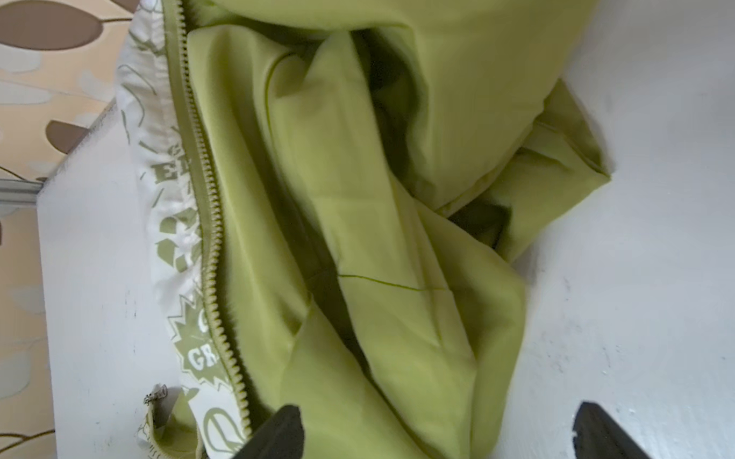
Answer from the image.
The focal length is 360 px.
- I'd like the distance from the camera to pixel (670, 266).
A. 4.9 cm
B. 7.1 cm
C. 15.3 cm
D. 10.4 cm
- C.
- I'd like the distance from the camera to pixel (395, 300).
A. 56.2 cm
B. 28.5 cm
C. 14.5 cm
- C.
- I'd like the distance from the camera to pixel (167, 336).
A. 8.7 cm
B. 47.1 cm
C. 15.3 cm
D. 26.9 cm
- B.
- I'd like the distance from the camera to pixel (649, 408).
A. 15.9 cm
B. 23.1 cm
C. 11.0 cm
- A.
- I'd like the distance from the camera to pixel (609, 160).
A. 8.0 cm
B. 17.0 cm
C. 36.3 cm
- B.
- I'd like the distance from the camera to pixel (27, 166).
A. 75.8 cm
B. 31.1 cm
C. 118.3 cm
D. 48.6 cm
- A.
